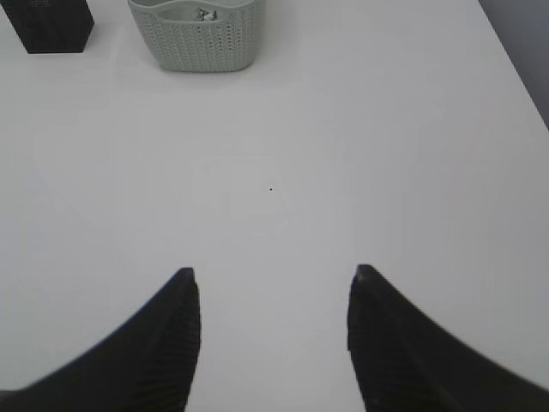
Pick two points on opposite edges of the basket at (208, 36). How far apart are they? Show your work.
True size ~ 13.4 cm
Edge pixels: (142, 36), (260, 36)
Size in pixels = 260 - 142 = 118 px
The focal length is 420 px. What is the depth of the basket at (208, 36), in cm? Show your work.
Depth = focal length * true size / size in pixels = 420 * 13.4 / 118 = 47.7 cm
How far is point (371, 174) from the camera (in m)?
0.426
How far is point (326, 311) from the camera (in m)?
0.342
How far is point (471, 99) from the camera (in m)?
0.490
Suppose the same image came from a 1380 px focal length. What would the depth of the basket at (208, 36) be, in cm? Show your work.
Depth = focal length * true size / size in pixels = 1380 * 13.4 / 118 = 156.7 cm
